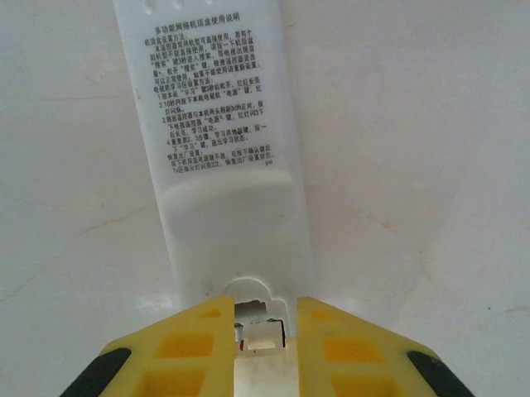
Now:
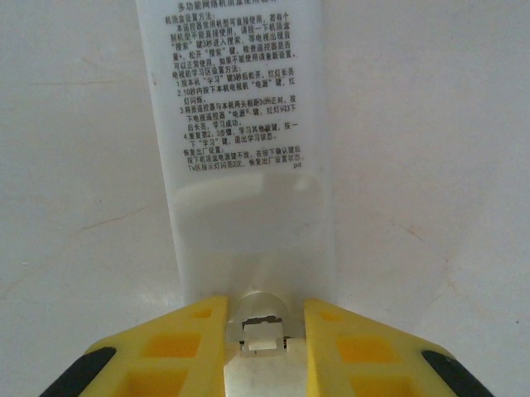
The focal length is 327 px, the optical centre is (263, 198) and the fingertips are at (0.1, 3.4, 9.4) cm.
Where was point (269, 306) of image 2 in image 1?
[253, 291]
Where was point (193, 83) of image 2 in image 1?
[172, 95]
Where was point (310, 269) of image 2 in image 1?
[289, 260]
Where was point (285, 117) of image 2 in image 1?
[254, 120]
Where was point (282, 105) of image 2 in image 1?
[252, 110]
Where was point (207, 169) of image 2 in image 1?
[189, 171]
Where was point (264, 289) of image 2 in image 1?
[247, 275]
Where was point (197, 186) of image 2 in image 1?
[181, 186]
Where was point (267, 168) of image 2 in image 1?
[242, 166]
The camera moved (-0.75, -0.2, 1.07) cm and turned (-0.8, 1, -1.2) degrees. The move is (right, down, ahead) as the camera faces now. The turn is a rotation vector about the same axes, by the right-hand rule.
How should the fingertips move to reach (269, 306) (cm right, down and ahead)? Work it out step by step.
In image 1: (253, 291)
Lens distortion: small
With the camera's turn undone = (253, 291) rotated by (0.8, -1, 1.2) degrees = (245, 286)
Shift in x = 245 - 269 = -24 px
Pixels from centre = 245 - 263 = -18 px
Depth = (focal length * move right - pixels from centre * move ahead) / shift = (327 * (-0.75) - (-18) * 1.07) / (-24) = (-245.25 - (-19.26)) / (-24) = -225.99 / (-24) = 9.4 cm
Right of the camera = (x - centre x) * depth / focal length = (269 - 263) * 9.4 / 327 = 0.2 cm
Down from the camera = (y - centre y) * depth / focal length = (306 - 198) * 9.4 / 327 = 3.1 cm
Offset = (right, down, depth) - fingertips = (0.2, 3.1, 9.4) - (0.1, 3.4, 9.4) = (0.1, -0.3, 0.0) cm
Between the fingers? yes
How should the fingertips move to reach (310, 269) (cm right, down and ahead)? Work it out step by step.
In image 1: (289, 260)
Lens distortion: small
With the camera's turn undone = (289, 260) rotated by (0.8, -1, 1.2) degrees = (282, 256)
Shift in x = 282 - 310 = -28 px
Pixels from centre = 282 - 263 = 19 px
Depth = (focal length * move right - pixels from centre * move ahead) / shift = (327 * (-0.75) - 19 * 1.07) / (-28) = (-245.25 - 20.33) / (-28) = -265.58 / (-28) = 9.5 cm
Right of the camera = (x - centre x) * depth / focal length = (310 - 263) * 9.5 / 327 = 1.4 cm
Down from the camera = (y - centre y) * depth / focal length = (269 - 198) * 9.5 / 327 = 2.1 cm
Offset = (right, down, depth) - fingertips = (1.4, 2.1, 9.5) - (0.1, 3.4, 9.4) = (1.3, -1.3, 0.1) cm
Between the fingers? maybe
